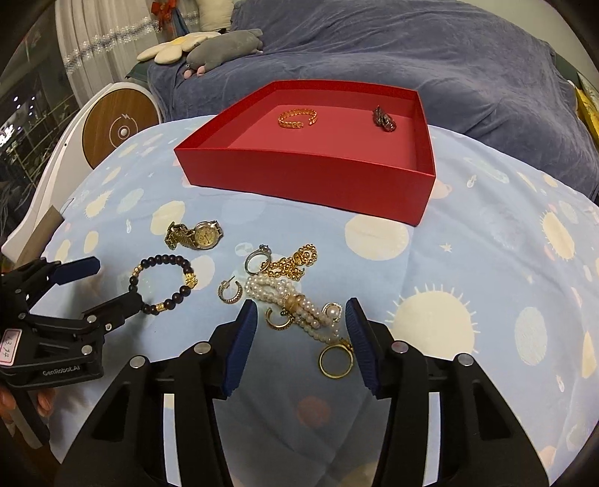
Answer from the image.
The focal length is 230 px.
point 311,164 vs point 318,128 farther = Point 318,128
point 334,258 camera distance = 162 mm
depth at point 121,172 = 312 mm
closer: point 353,77 or point 431,317 = Point 431,317
